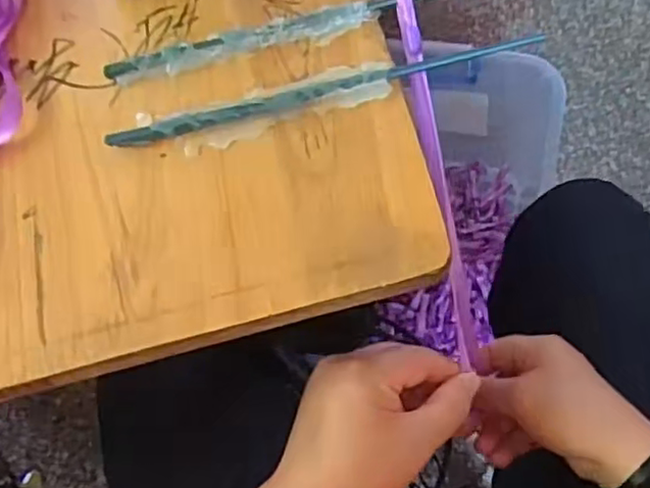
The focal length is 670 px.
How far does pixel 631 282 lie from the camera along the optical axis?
0.580m

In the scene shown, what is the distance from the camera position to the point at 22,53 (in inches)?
16.05

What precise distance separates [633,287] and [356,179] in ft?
1.190

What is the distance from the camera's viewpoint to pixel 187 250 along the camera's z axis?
337mm

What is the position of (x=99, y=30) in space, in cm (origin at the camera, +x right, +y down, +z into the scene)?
(-13.1, -12.5, 40.6)

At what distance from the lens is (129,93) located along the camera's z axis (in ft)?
1.256

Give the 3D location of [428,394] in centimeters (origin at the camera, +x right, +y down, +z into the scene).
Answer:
(5.9, 8.5, 36.7)

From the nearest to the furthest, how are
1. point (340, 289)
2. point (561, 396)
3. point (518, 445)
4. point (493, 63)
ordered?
point (340, 289) → point (561, 396) → point (518, 445) → point (493, 63)

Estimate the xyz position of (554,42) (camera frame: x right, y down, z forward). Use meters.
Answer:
(0.439, -0.382, 1.252)

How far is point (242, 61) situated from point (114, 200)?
0.104 m

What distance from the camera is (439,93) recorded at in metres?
0.964

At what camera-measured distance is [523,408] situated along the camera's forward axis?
39.9cm

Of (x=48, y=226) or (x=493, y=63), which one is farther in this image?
(x=493, y=63)

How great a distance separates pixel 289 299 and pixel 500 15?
3.759 ft

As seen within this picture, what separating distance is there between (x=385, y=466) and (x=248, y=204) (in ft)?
0.502

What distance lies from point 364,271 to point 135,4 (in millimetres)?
225

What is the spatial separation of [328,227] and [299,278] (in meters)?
0.030

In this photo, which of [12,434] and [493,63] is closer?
[493,63]

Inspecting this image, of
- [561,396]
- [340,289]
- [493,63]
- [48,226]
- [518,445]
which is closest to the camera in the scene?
[340,289]

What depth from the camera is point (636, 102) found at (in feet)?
3.831

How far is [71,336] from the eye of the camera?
32.6 cm

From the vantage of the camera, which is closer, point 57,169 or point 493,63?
point 57,169

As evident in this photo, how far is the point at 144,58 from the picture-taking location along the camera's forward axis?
0.382 metres
